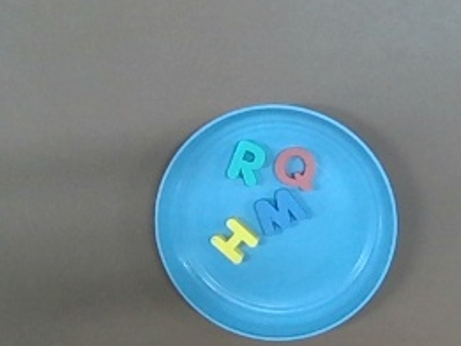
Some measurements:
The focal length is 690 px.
(1) Before the grasp: does the blue plate fit within a 12 cm grip aperture? Write 1 for yes and 0 for no.
Solution: 0
